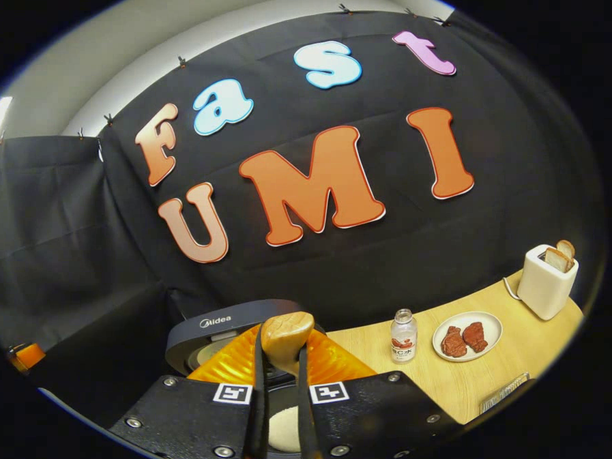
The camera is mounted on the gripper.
Distance, the spot at (391, 85) to the spot at (242, 246) in centimetres?
~75.7 centimetres.
From the camera, how far is the spot at (242, 246) in centimetres?
~69.3 centimetres.
Any idea how far the spot at (447, 218) is from the spot at (107, 285) in centimetres?
~122.8 centimetres.
What's farther from the viewpoint: the spot at (447, 218) or the spot at (114, 232)?
The spot at (114, 232).
dist the spot at (114, 232) to the spot at (324, 212) in centimetres?
~90.3 centimetres.
What's the camera depth reading for the spot at (324, 212) in centimetres?
~60.7 centimetres.
